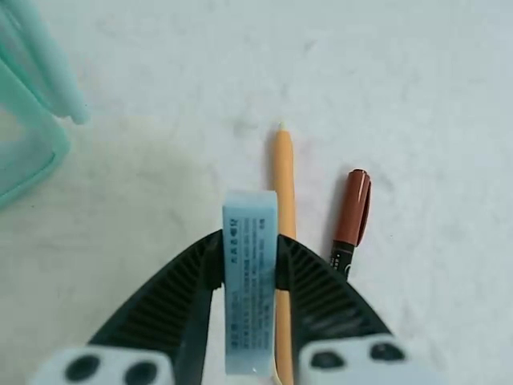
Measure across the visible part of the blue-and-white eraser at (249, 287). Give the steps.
Physical size ≈ 1.7 cm
Edge pixels: (224, 287), (275, 287)
Apparent size = 275 − 224 = 51 px
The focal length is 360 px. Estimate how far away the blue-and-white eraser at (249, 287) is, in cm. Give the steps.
Distance = focal length × physical size ÷ apparent size = 360 × 1.7 ÷ 51 = 12.0 cm
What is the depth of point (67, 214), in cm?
18.8
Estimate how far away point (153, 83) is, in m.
0.216
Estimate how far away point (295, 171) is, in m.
0.217
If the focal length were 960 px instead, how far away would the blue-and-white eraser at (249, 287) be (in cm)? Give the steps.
Distance = focal length × physical size ÷ apparent size = 960 × 1.7 ÷ 51 = 32.0 cm
